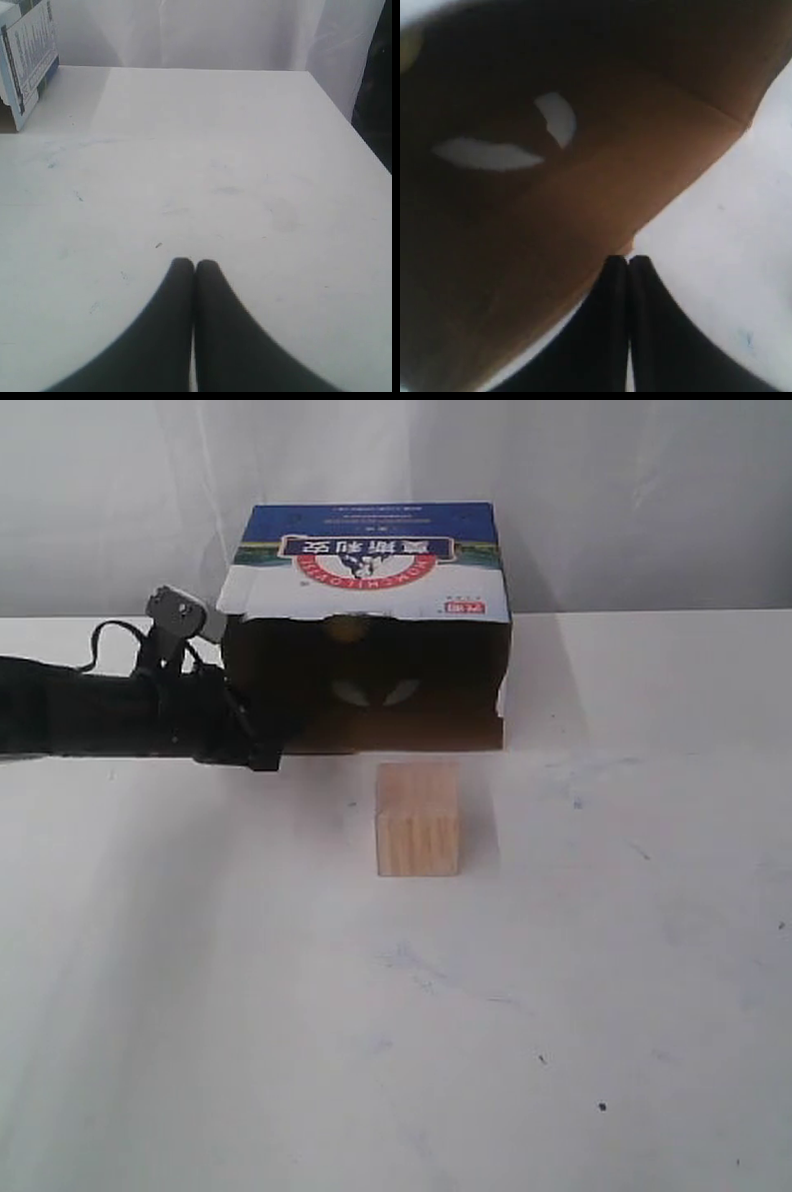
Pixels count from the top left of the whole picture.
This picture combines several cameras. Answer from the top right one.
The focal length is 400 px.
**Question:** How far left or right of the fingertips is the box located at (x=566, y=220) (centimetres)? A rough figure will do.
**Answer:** 3 to the left

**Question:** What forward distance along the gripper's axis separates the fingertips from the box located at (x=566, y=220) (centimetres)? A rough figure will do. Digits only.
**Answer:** 7

